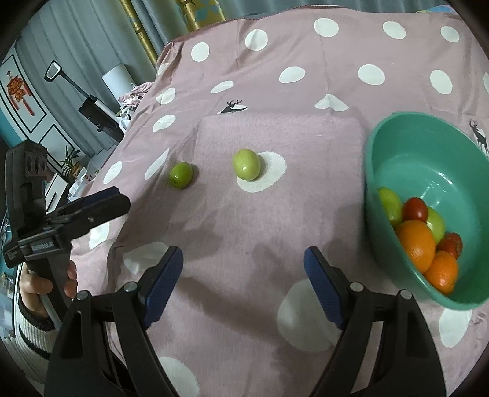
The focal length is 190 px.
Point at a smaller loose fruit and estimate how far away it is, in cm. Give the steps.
Location: (181, 175)
Opposite edges: (176, 188), (186, 162)
Apparent size = √((186 - 176)² + (188 - 162)²) = 28 px
Real size ≈ 4.2 cm
Depth = focal length × real size / apparent size = 190 × 4.2 / 28 = 28.5 cm
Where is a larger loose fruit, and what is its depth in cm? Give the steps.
Location: (247, 164)
Opposite edges: (247, 148), (247, 181)
Apparent size = 181 - 148 = 33 px
Real size ≈ 4.3 cm
Depth = focal length × real size / apparent size = 190 × 4.3 / 33 = 24.8 cm
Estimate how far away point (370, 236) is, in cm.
13.1
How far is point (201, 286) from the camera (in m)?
0.182
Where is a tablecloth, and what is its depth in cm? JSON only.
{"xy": [306, 76], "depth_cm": 35.7}
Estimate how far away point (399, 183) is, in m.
0.169
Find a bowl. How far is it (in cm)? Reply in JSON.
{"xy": [397, 128], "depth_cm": 14.5}
